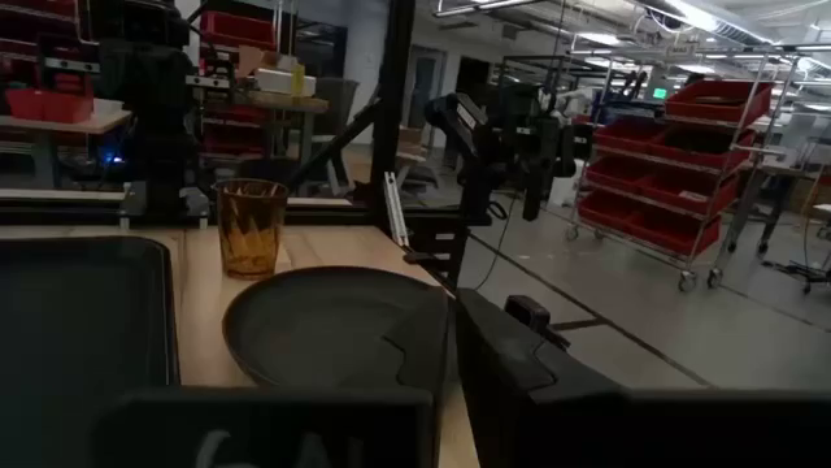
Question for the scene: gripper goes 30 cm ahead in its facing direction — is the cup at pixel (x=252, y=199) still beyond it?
Yes.

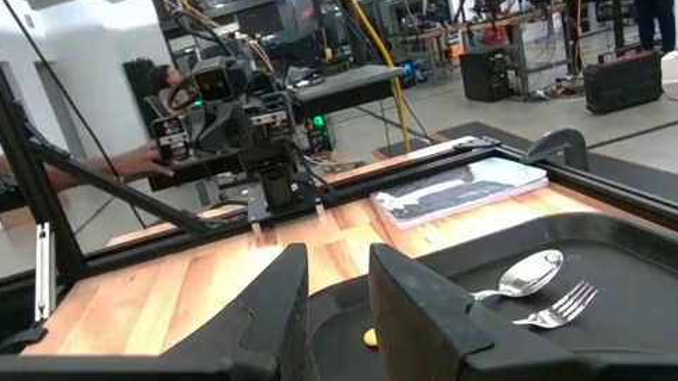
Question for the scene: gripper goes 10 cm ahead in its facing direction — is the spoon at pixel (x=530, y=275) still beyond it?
Yes.

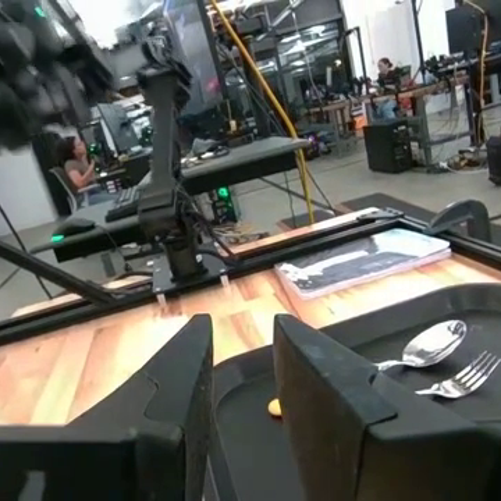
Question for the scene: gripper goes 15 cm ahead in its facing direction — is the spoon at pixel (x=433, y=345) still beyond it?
Yes.

